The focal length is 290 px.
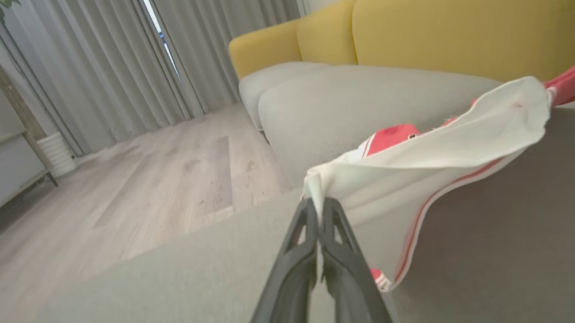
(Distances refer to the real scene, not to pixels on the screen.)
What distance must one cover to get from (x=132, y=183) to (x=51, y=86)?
210.0cm

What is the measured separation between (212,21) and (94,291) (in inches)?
135.26

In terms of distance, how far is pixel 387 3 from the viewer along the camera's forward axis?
1167 mm

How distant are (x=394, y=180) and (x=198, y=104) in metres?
3.639

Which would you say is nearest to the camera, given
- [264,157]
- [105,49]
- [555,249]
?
[555,249]

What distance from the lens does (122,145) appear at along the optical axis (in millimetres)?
3301

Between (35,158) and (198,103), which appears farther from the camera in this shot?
(198,103)

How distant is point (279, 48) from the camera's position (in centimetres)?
263.0

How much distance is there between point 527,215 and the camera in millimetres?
221

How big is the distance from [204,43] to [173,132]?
107.6cm

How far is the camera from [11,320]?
992mm

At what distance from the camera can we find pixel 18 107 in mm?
2587

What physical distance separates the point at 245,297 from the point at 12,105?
10.826 ft

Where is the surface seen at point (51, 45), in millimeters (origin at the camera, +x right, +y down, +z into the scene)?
(-2340, -1146, 3095)

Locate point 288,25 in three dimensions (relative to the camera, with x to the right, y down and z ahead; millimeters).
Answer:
(20, -1193, 2632)

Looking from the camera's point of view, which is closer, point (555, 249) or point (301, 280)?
point (301, 280)

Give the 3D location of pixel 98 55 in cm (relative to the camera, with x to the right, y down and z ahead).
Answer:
(-194.9, -109.0, 322.3)

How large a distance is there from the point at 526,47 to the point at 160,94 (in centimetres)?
343.8

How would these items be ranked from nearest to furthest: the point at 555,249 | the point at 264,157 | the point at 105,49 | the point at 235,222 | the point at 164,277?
the point at 555,249
the point at 164,277
the point at 235,222
the point at 264,157
the point at 105,49

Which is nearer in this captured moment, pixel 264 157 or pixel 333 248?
pixel 333 248

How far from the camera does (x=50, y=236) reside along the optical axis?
1.566m

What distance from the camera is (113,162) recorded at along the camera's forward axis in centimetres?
267.9

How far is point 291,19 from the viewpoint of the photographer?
3430mm
